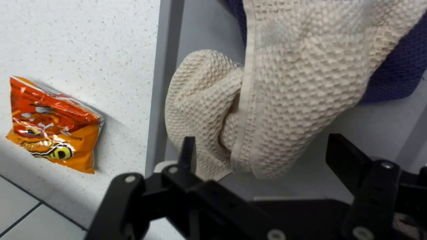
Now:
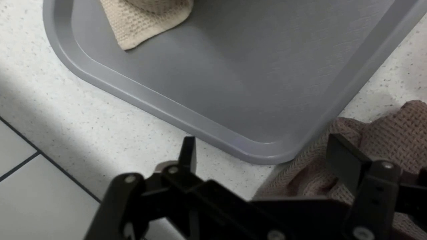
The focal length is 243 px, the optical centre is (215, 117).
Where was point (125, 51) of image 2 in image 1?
hidden
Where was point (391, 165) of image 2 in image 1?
on the gripper
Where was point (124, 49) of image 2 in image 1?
hidden
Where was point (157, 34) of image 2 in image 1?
[230, 173]
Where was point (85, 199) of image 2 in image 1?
out of view
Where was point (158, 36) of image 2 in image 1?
[231, 174]
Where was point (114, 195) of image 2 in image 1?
on the gripper
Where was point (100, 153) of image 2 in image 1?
out of view
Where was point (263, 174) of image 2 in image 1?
out of view
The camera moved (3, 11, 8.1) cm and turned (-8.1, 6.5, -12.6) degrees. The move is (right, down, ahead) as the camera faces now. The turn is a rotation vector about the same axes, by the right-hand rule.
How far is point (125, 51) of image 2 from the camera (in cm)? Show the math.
In image 1: hidden, so can't triangulate
Depth ≈ 26.1 cm
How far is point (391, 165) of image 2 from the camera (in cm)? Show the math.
In image 1: it moves with the camera, so can't triangulate
Depth ≈ 11.2 cm
